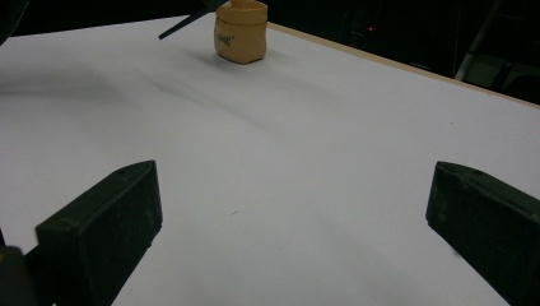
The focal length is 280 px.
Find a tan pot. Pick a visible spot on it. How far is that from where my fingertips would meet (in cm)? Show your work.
Where the fingertips would meet: at (291, 168), depth ≈ 11.2 cm
Tan pot: at (242, 14), depth ≈ 38.1 cm
Ahead = object depth - fingertip depth = 38.1 - 11.2 = 26.9 cm
Right of the fingertips ≈ -4.6 cm
Down from the fingertips ≈ -19.7 cm
Total distance = √(ahead² + right² + down²) = √(26.9² + (-4.6)² + (-19.7)²) = 33.7 cm
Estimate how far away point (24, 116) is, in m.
0.28
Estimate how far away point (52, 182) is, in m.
0.21
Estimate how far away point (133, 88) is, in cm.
34.8
